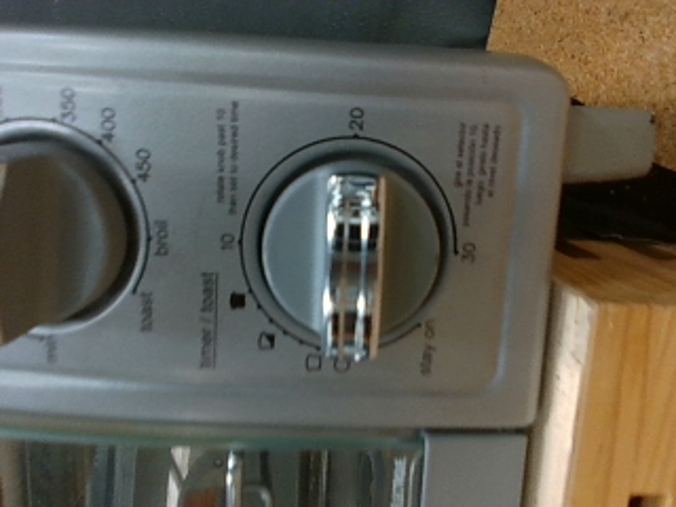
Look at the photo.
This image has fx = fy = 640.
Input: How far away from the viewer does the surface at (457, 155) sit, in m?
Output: 0.127
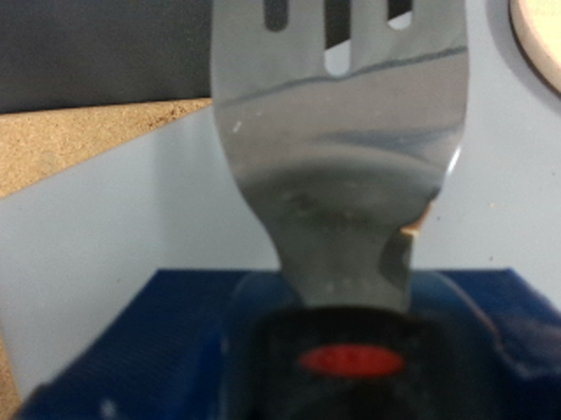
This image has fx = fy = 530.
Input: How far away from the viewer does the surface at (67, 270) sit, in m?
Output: 0.166
